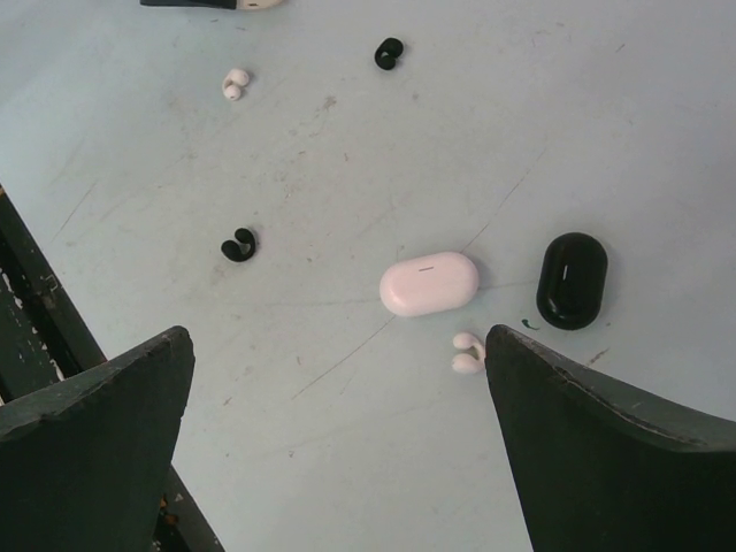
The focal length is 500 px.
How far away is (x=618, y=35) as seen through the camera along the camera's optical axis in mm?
408

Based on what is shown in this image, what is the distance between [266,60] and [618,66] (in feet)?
0.955

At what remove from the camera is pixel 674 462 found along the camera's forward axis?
0.067 meters

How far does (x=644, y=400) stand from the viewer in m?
0.091

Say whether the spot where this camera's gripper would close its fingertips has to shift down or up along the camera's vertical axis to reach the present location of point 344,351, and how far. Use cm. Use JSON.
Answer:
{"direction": "down", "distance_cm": 3.5}

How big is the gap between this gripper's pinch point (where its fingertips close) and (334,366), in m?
0.203

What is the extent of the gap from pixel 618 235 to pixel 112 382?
34.9 centimetres

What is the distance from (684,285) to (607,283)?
1.92 inches

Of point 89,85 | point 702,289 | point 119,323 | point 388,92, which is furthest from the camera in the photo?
point 89,85

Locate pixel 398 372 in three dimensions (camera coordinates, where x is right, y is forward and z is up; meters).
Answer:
(0.020, 0.342, -0.066)

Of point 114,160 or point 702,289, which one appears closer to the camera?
point 702,289

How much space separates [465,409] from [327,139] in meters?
0.234

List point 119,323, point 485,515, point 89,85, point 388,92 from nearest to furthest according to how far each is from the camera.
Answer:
1. point 485,515
2. point 119,323
3. point 388,92
4. point 89,85

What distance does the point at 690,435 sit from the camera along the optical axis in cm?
7.0

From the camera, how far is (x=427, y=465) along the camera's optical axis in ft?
1.057

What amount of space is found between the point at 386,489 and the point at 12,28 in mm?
567

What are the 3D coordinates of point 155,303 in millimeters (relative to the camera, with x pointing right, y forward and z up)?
(-165, 374, -21)

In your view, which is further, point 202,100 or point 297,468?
point 202,100

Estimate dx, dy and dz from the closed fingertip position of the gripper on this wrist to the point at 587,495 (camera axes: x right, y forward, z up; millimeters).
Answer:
(49, -59, -21)

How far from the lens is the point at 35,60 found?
0.465 metres

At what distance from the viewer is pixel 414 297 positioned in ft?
1.098

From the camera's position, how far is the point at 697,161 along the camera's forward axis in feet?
1.210

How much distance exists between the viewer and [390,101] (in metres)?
0.409

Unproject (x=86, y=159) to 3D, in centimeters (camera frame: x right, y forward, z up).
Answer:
(-24.9, 42.2, 10.3)

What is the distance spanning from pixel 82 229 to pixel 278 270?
0.178 m

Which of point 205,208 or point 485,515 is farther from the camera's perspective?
point 205,208

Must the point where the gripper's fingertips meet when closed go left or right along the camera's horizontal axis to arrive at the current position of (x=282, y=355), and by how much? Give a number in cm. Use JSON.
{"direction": "left", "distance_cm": 5.2}
